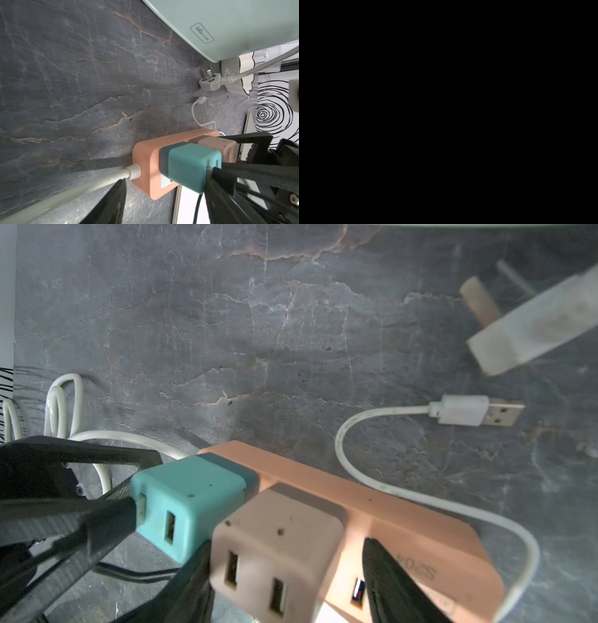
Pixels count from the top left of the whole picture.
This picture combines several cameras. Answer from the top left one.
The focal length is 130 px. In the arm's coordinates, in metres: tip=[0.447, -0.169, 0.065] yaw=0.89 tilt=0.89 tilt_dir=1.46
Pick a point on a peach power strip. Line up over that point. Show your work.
Peach power strip: at (145, 168)
Where the gripper would land: (137, 168)
Error right in the picture ≈ 0.005 m
Error up in the picture ≈ 0.000 m
Picture right, in the arm's axes = (cos(yaw), sin(yaw)) = (cos(0.89), sin(0.89)) = (0.629, 0.777)
Picture up, in the arm's axes = (-sin(yaw), cos(yaw)) = (-0.777, 0.629)
Move = error right × picture right + error up × picture up = 0.005 × (0.629, 0.777) + 0.000 × (-0.777, 0.629) = (0.003, 0.004) m
New position = tip + move = (0.447, -0.169) + (0.003, 0.004) = (0.450, -0.165) m
Length of the move = √(0.003² + 0.004²) = 0.005 m
Lined up to begin with (within 0.02 m)? 0.005 < 0.02, so yes
